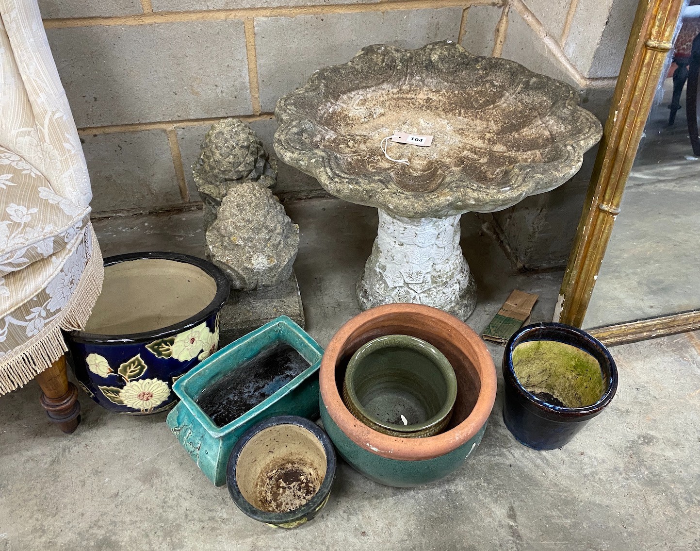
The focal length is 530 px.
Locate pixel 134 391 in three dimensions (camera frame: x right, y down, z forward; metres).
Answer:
(-0.54, 0.29, 1.32)

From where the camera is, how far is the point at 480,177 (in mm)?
1317

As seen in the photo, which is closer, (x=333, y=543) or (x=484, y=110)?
(x=333, y=543)

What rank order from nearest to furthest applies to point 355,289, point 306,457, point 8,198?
point 8,198 < point 306,457 < point 355,289

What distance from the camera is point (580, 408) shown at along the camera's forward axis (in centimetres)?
124

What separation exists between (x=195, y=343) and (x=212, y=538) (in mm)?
456

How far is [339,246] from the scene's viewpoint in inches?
79.5

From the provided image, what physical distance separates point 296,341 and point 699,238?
3.93 feet

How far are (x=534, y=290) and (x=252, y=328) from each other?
0.98 m

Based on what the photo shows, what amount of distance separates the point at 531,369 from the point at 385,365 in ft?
1.39

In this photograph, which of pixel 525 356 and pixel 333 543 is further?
pixel 525 356

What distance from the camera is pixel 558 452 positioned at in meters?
1.40

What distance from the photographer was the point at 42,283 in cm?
109

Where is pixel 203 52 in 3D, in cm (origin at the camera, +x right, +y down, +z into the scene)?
(-49, -75, 177)

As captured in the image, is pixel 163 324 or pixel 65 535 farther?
pixel 163 324

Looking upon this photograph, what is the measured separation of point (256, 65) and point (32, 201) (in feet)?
3.18

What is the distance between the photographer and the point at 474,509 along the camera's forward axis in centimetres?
128

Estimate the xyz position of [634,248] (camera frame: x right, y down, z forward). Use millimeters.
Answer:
(810, -76, 1500)

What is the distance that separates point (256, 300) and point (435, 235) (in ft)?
1.89

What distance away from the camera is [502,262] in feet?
6.45

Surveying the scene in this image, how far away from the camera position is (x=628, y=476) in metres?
1.35

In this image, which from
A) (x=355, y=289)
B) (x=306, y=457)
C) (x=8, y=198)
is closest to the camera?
(x=8, y=198)

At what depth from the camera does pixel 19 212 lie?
1.09 metres
